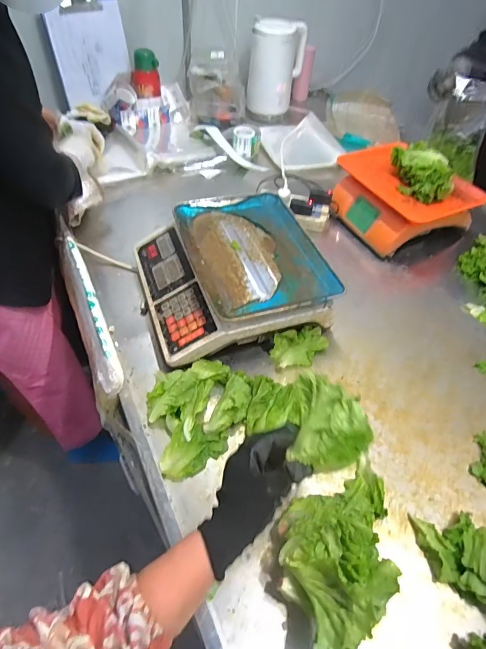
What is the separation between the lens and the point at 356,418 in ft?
1.369

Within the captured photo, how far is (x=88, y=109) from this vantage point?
109.5cm

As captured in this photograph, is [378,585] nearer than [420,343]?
Yes

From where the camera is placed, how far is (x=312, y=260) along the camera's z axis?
0.723 meters

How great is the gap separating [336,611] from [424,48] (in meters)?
1.661

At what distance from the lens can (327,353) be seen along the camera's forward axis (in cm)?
72.5

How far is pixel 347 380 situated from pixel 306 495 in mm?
217

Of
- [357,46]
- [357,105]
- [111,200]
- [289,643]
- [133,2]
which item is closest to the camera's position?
[289,643]

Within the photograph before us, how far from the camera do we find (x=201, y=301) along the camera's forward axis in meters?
0.680

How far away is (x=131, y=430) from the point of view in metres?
0.577

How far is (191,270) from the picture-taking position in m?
0.718

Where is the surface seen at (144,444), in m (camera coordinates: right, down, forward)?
(-0.142, 0.173, 0.563)

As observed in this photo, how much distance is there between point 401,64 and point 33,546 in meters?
2.007

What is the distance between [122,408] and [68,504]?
0.751 metres

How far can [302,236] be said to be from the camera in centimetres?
76.4

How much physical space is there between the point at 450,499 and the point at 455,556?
7.9 cm

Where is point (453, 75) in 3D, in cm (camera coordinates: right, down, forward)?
(49.9, -59.0, 92.7)

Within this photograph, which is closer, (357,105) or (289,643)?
(289,643)

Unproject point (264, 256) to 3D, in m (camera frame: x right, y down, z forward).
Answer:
(0.040, -0.127, 0.730)

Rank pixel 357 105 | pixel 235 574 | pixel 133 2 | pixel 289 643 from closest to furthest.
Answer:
pixel 289 643, pixel 235 574, pixel 133 2, pixel 357 105

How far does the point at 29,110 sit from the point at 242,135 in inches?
24.82

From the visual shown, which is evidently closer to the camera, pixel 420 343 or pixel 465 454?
pixel 465 454

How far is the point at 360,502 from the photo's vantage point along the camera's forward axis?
0.522m
